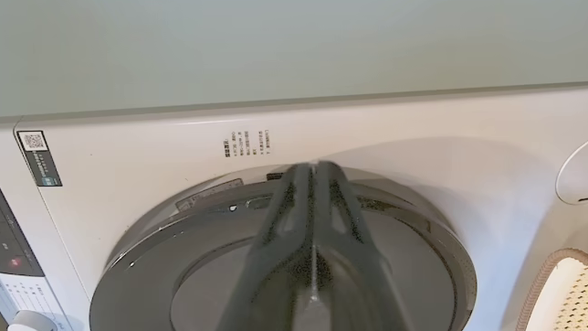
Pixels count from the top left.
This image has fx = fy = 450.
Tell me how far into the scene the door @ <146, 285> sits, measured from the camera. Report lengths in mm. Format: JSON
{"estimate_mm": 501}
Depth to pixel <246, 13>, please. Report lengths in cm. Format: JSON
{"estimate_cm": 35.2}
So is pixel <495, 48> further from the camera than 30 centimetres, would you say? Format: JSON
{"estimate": true}
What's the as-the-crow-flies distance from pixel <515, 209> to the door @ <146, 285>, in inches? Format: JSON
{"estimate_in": 16.9}
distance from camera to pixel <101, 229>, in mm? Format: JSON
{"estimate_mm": 475}
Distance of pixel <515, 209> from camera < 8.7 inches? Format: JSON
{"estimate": false}
